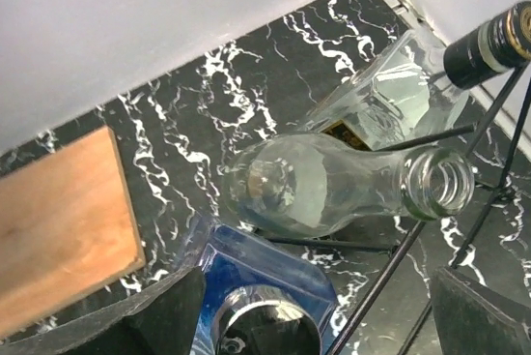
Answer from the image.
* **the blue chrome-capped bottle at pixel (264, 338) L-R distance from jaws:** 0.011 metres to the left.
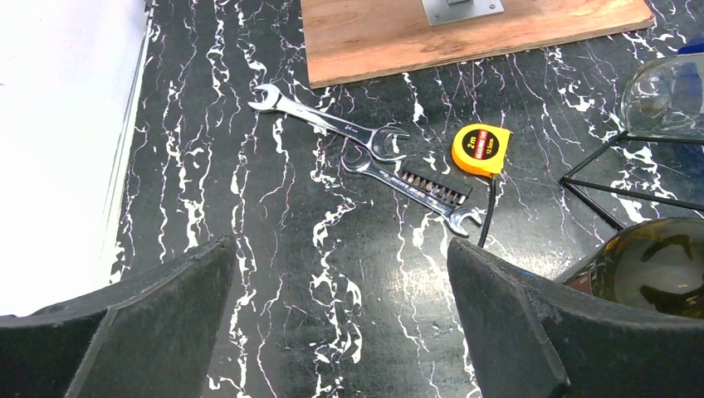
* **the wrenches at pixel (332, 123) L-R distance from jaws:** 0.014 metres to the left.
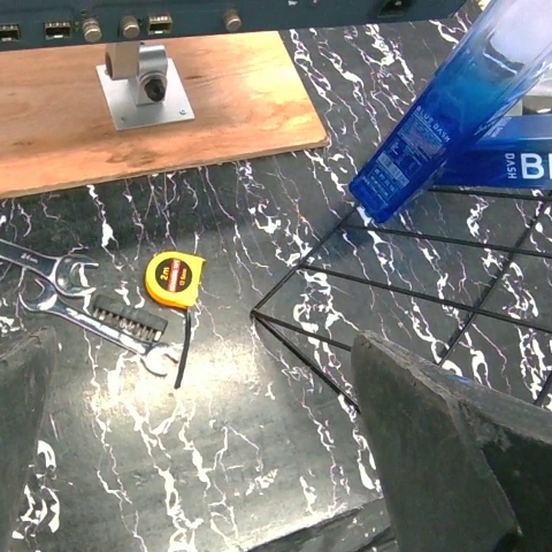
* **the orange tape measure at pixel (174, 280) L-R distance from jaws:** 0.035 metres to the left.
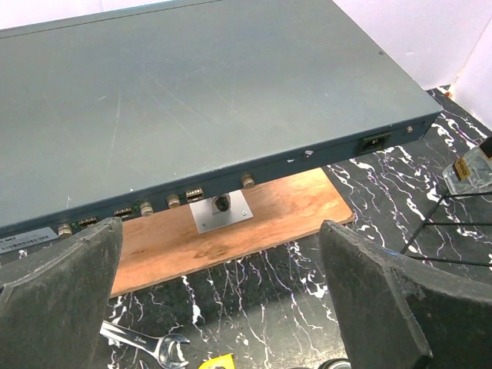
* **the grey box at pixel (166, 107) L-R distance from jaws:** 0.053 metres to the left.
